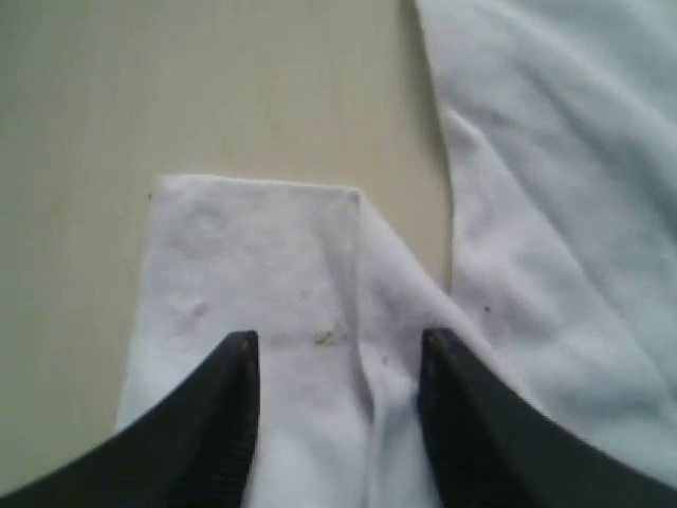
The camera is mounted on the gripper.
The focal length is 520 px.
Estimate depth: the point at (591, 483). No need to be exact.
~6 cm
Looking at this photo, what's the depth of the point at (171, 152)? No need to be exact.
~15 cm
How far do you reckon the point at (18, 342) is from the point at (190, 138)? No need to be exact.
~8 cm
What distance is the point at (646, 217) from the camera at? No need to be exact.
~13 cm
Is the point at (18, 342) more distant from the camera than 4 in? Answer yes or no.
Yes
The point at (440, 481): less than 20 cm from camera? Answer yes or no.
Yes
